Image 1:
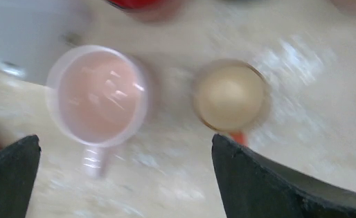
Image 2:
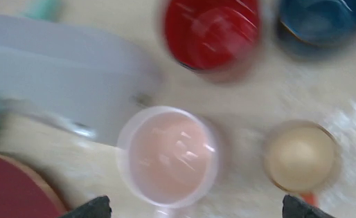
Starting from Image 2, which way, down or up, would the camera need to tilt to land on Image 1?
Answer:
Down.
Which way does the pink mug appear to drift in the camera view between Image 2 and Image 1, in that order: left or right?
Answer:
Left.
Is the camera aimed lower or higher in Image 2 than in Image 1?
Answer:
Higher.
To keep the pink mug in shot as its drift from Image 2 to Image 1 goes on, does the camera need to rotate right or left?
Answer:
Left.
